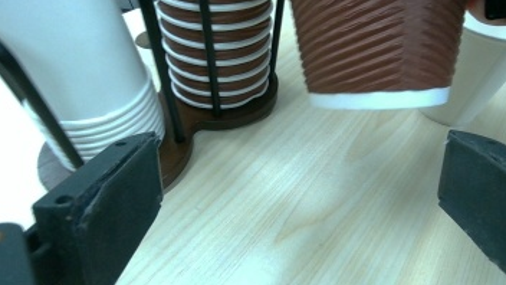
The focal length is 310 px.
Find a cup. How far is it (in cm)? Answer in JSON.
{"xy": [378, 9], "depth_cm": 10.8}
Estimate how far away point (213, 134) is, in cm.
25.7
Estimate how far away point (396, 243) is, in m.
0.20
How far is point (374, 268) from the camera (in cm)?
18.5
